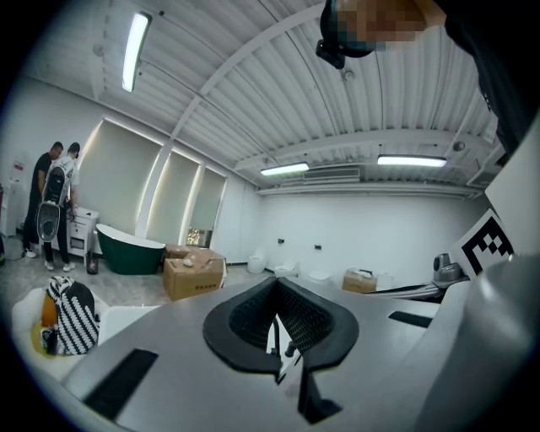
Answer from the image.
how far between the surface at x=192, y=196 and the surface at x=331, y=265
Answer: 147.4 in
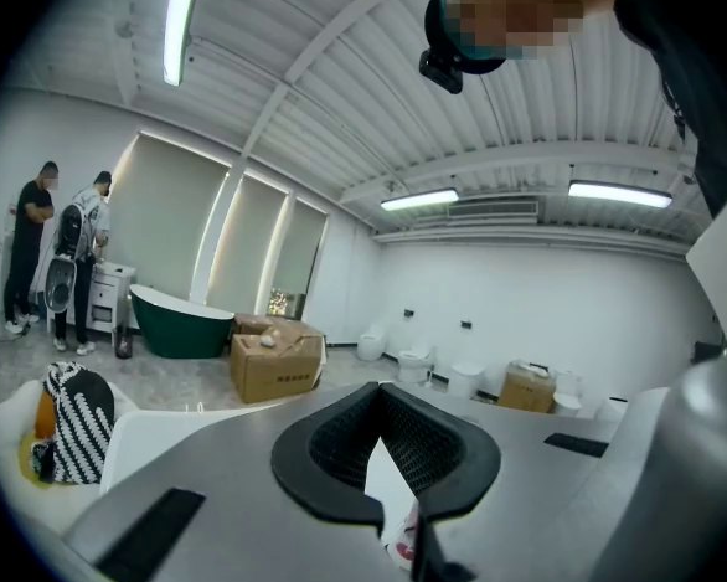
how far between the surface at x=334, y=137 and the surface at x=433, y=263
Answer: 103.5 in
